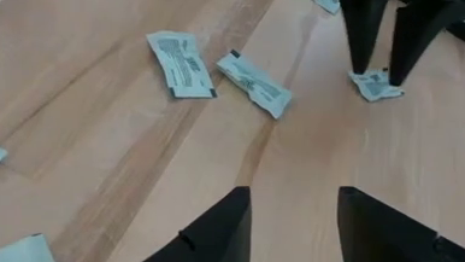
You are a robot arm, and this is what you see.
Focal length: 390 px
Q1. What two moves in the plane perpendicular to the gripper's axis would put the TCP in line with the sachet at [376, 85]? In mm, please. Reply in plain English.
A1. The in-plane displacement from the gripper axis to the sachet at [376, 85] amounts to 101 millimetres right and 28 millimetres down.

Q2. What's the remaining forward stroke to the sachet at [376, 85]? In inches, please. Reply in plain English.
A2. The forward distance from the fingertips along the tool axis to the sachet at [376, 85] is 10.2 inches.

